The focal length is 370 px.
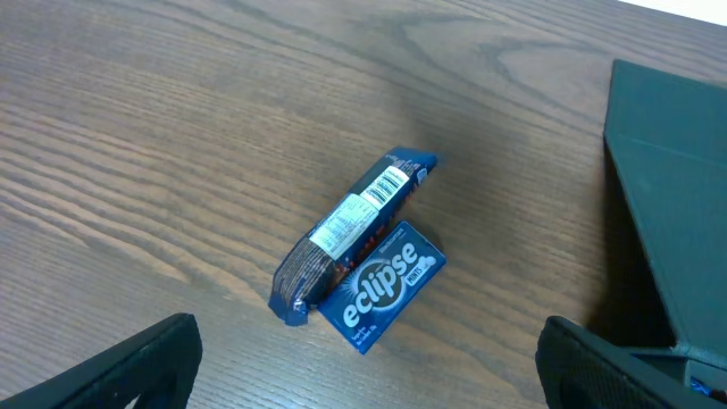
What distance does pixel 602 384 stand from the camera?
70mm

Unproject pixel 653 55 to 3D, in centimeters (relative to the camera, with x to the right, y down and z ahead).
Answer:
(24.6, -12.9, 31.2)

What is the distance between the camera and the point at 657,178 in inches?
9.76

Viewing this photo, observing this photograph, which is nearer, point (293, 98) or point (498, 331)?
point (498, 331)

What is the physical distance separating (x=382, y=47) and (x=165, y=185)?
20.3cm

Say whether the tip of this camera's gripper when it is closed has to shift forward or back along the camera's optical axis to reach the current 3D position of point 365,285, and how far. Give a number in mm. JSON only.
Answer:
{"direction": "forward", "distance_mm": 124}

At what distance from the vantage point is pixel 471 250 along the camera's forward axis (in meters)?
0.251

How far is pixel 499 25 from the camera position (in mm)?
320

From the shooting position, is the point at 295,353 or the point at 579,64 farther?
the point at 579,64

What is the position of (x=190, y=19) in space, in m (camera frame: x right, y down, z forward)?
(-0.152, -0.161, 0.316)

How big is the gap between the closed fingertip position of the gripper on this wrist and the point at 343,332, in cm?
12.3

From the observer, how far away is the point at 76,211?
10.05 inches

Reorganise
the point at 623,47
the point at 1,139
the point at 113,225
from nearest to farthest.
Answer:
the point at 113,225 < the point at 1,139 < the point at 623,47

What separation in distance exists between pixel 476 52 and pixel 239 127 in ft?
0.669

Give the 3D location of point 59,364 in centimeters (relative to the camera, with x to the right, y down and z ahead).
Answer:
(-18.7, 9.7, 22.3)

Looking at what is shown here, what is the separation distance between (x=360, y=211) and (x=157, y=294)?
5.61 inches

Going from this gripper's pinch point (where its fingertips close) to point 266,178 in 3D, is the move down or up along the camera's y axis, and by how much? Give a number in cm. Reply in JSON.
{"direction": "up", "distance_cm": 5.3}

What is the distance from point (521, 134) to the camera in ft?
0.929

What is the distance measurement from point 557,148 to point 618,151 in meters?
0.042

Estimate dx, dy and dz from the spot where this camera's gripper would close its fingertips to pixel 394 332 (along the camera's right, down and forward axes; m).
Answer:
(0.019, 0.046, 0.137)

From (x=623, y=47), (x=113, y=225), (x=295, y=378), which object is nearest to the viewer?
(x=295, y=378)

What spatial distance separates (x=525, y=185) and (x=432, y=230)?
0.257 ft

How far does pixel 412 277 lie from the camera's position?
0.222 m

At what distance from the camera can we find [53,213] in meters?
0.255

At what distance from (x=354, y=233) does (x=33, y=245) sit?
0.720ft

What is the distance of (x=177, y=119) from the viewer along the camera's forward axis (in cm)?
28.1
